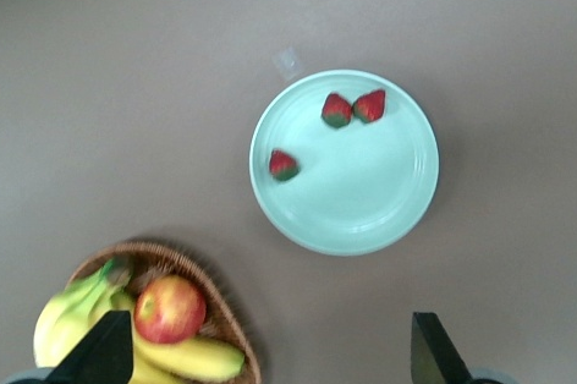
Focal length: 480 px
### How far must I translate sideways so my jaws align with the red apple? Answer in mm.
left by 135

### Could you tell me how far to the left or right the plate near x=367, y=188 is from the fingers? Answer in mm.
right by 79

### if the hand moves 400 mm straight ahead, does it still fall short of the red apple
No.

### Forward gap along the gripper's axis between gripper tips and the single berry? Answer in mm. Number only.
343

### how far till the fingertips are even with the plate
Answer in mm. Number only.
354

